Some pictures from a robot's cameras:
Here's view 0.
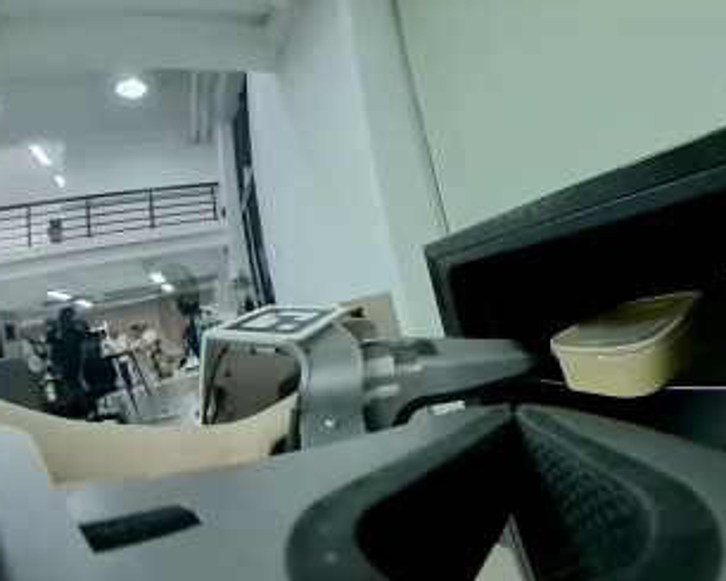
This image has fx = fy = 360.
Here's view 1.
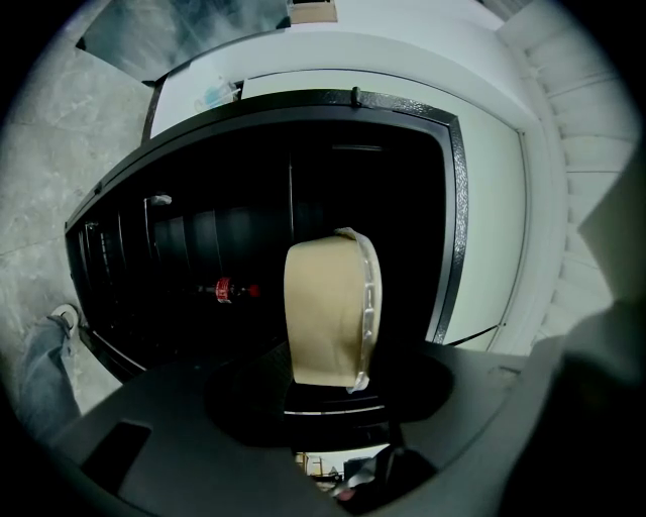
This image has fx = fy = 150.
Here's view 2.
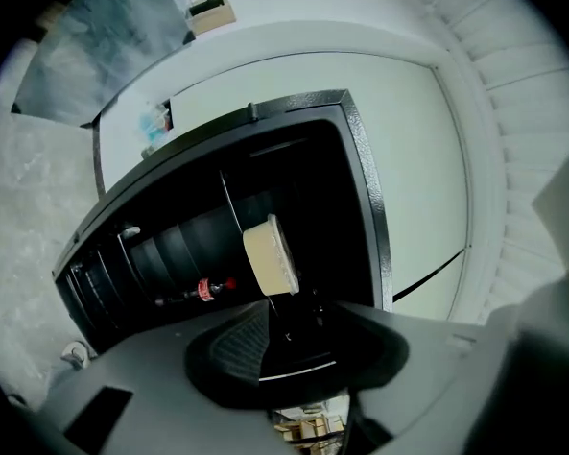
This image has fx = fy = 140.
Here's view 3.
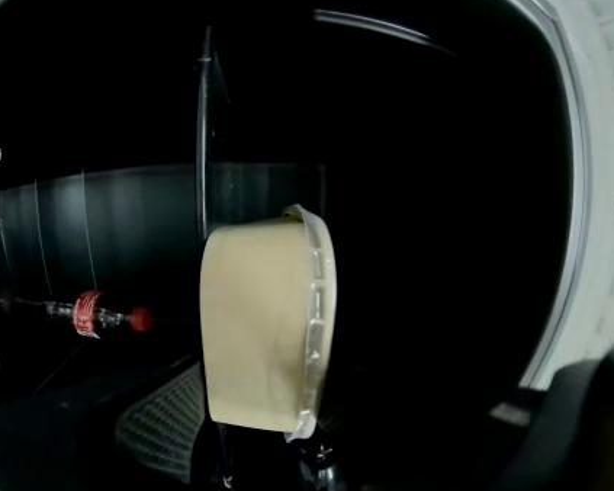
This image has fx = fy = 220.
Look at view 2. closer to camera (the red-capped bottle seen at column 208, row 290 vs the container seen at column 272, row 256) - the container
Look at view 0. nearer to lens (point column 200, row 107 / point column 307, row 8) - point column 307, row 8
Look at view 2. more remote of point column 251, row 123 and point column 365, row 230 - point column 365, row 230
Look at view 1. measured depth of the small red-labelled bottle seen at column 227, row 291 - 0.29 metres
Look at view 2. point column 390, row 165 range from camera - 0.70 metres
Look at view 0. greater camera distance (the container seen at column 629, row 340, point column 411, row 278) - point column 411, row 278
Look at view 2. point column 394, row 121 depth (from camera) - 0.64 metres
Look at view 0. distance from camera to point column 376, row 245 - 1.34 metres
